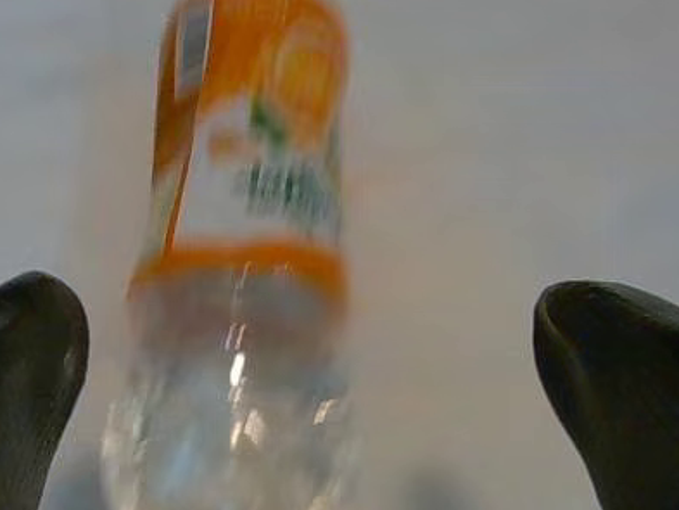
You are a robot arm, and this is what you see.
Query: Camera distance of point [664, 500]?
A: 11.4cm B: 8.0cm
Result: B
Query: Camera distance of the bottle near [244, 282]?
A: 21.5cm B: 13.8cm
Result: B
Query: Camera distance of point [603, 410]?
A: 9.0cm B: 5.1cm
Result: A
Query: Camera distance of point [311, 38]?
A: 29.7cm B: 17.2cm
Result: B
